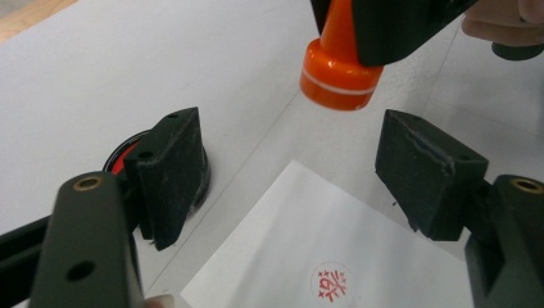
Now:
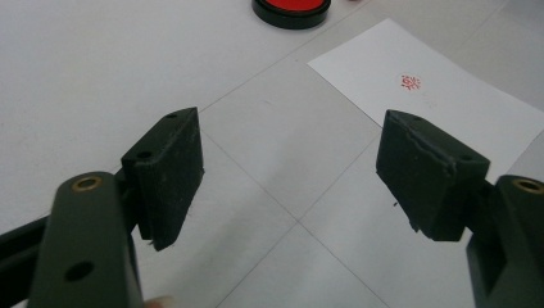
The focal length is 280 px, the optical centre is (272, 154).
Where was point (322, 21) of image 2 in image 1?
[204, 195]
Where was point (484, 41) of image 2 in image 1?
hidden
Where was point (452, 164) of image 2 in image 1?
on the gripper
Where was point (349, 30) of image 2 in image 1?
[241, 199]
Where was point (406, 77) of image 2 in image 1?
[324, 272]
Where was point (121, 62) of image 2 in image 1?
out of view
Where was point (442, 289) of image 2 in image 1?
out of view
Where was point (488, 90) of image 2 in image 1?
[443, 257]
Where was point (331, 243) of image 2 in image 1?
out of view
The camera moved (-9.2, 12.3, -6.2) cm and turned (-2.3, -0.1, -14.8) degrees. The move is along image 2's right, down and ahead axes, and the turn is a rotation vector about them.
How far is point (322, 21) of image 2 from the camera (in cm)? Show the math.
Same point in image 1: (204, 195)
Lens distortion: small
Without the rotation = (204, 195) rotated by (2.3, 0.1, 14.8) degrees = (198, 165)
Disparity in y = 165 - 21 = 144 px
Pixels from centre = 165 - 154 = 11 px
Depth = (focal length × move down - pixels from centre × move ahead) / disparity = (280 × 12.3 - 11 × (-6.2)) / 144 = (3444 - (-68.2)) / 144 = 3512.2 / 144 = 24.4 cm
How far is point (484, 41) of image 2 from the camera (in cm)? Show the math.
Same point in image 1: hidden, so can't triangulate
Depth ≈ 25.1 cm
